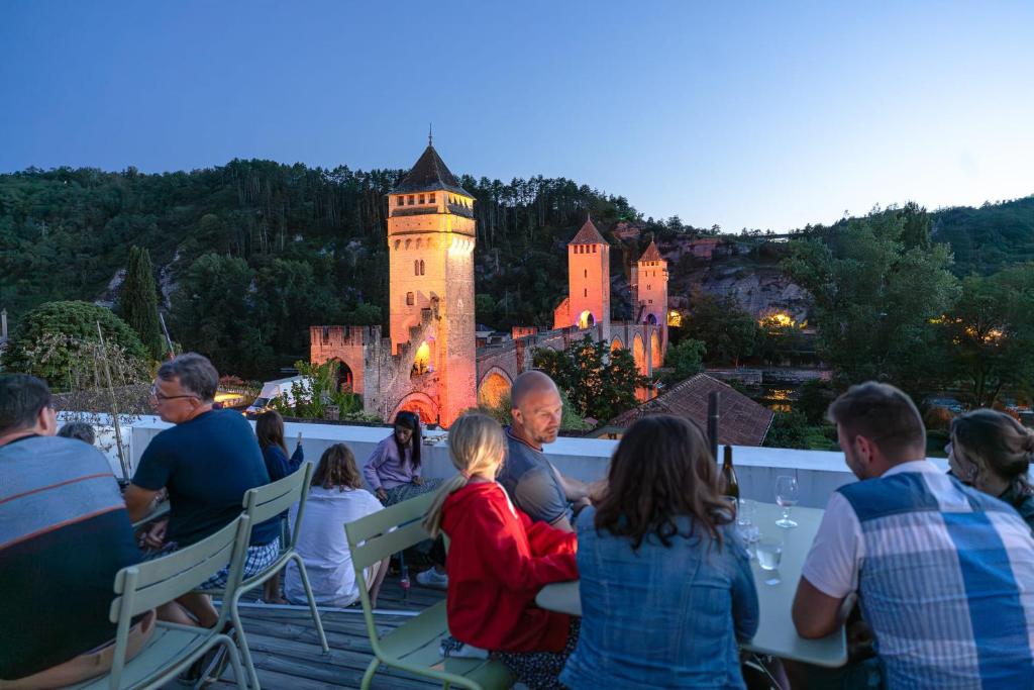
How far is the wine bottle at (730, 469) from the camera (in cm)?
245.5
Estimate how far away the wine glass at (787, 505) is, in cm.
233.2
